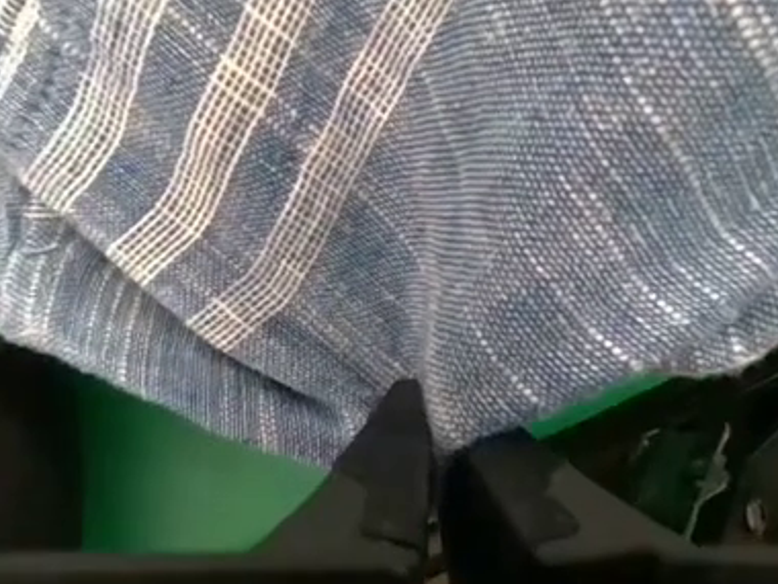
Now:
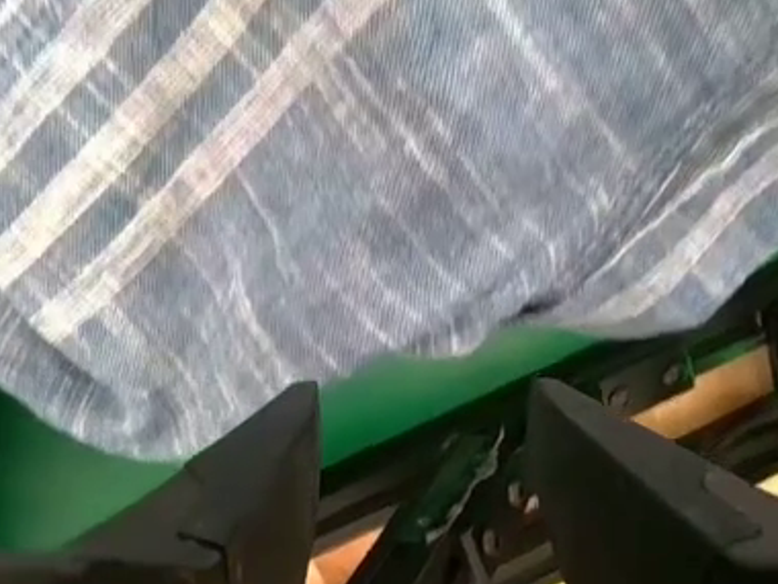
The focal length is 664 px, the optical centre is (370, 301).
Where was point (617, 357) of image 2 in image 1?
out of view
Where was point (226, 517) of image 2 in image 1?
on the gripper
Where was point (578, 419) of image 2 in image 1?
on the gripper
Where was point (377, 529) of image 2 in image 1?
hidden
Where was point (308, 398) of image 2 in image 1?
on the gripper
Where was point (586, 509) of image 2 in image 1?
on the gripper
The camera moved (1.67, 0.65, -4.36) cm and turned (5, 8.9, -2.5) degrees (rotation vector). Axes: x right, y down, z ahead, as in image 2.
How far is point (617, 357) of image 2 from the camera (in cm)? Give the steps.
Match in image 1: out of view, so can't triangulate
Depth ≈ 22.7 cm
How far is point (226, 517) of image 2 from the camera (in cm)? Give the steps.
Match in image 1: it moves with the camera, so can't triangulate
Depth ≈ 6.1 cm
